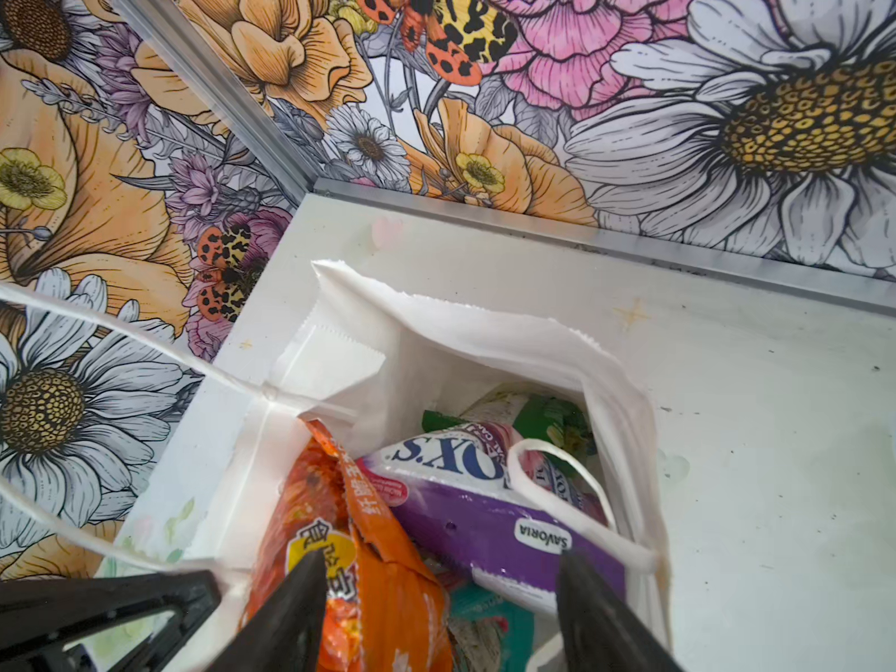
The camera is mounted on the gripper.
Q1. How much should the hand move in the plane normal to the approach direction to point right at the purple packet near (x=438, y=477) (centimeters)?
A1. right 0.1 cm; down 3.3 cm

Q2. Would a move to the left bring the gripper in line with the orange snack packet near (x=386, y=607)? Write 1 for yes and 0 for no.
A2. 1

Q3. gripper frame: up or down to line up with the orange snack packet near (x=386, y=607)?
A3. down

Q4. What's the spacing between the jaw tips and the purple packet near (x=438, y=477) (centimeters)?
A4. 7.4 cm

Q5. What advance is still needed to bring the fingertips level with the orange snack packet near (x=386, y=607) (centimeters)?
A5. 1.5 cm

